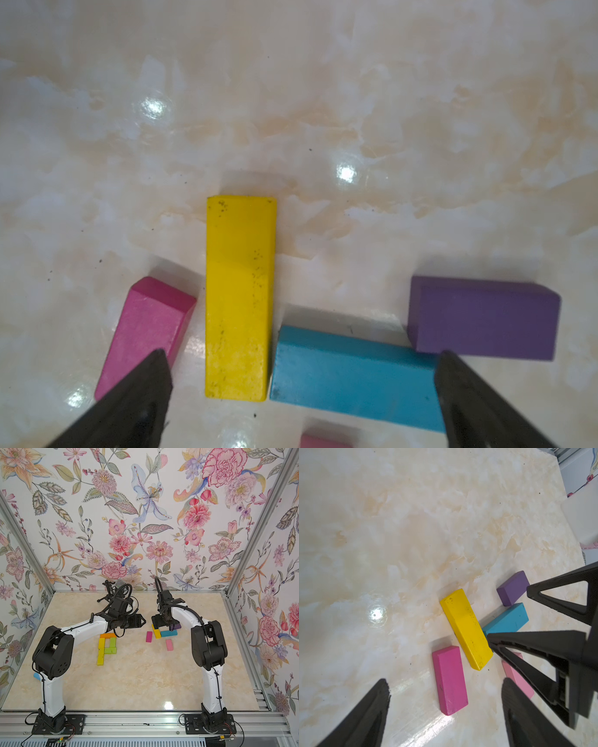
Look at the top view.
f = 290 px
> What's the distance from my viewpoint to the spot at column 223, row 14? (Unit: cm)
13.2
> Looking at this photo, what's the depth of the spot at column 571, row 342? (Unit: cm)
14.3
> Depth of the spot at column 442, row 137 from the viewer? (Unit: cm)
13.3
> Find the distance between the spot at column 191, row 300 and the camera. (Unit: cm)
15.1
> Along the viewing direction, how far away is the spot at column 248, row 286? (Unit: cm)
13.6
